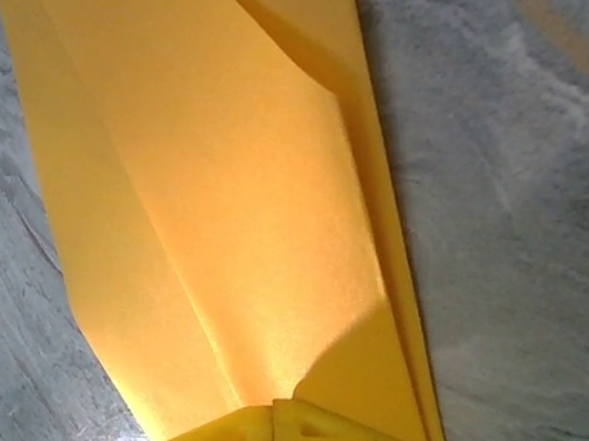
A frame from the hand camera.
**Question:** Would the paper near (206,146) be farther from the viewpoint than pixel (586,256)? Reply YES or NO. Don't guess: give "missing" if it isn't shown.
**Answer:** YES.

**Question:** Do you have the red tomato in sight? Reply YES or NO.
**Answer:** NO.

